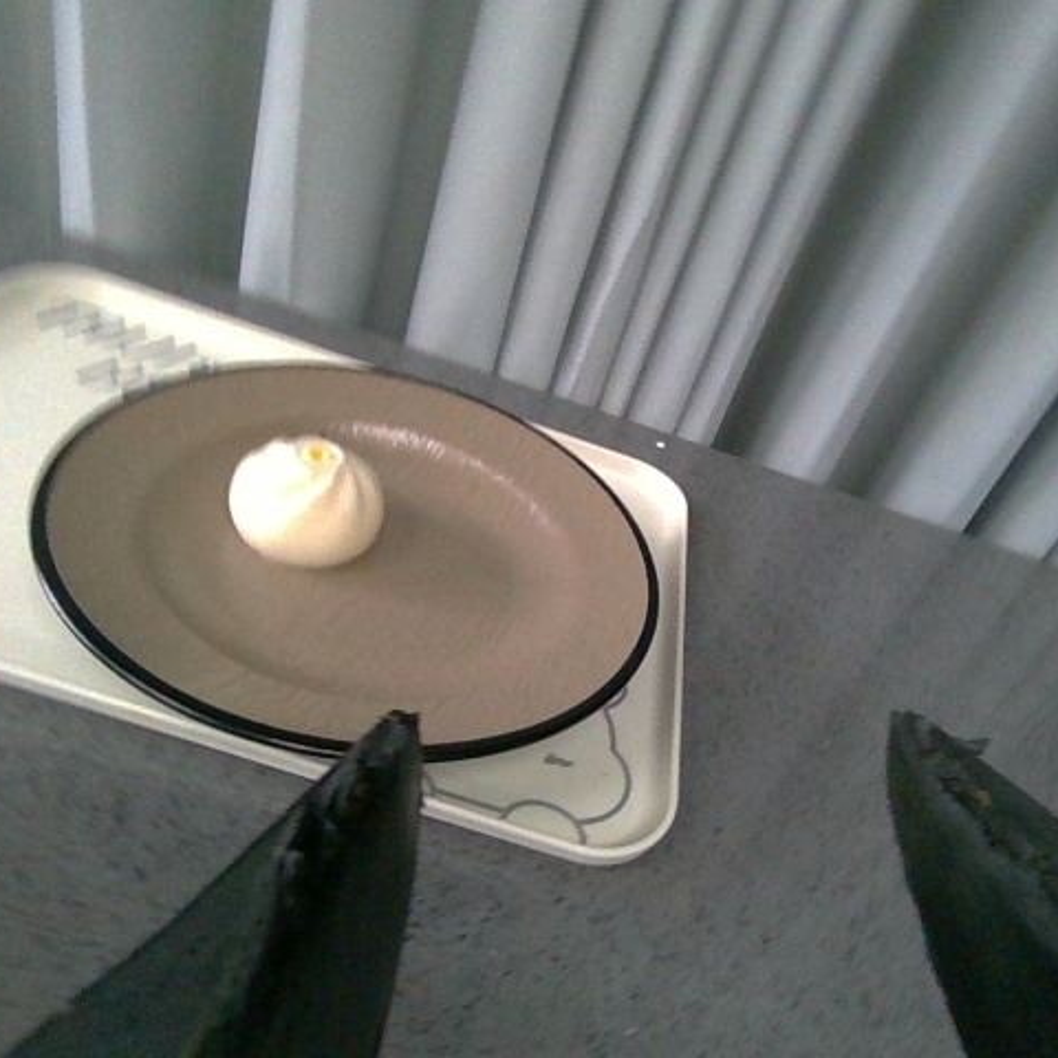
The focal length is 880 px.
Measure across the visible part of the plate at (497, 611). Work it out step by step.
Actual size ≈ 22.7 cm
Opposite edges: (32, 520), (657, 603)
Apparent size = √((657 − 32)² + (603 − 520)²) = 630 px
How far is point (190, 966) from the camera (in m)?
0.061
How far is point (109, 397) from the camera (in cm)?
43.1
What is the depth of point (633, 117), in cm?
45.5
